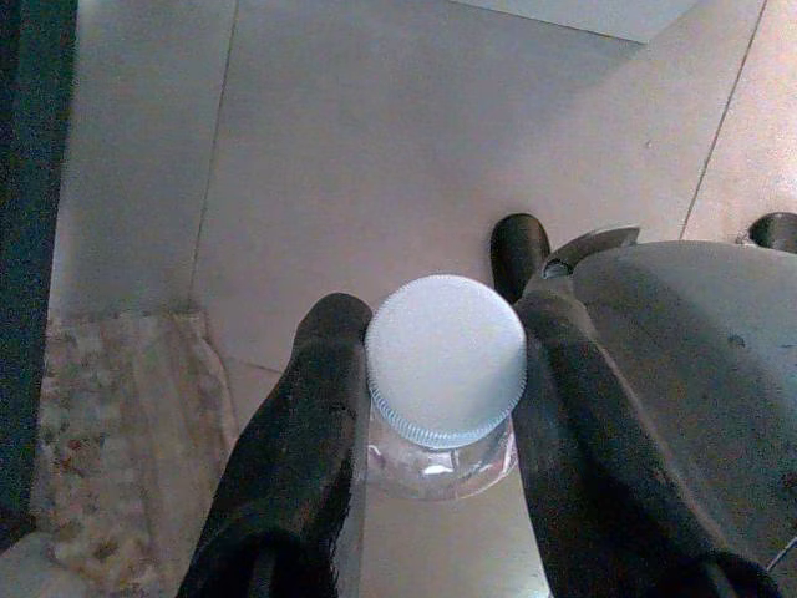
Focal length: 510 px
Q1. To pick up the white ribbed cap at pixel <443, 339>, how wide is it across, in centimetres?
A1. 2.6 centimetres

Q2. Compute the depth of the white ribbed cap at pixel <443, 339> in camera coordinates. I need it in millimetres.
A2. 85 millimetres

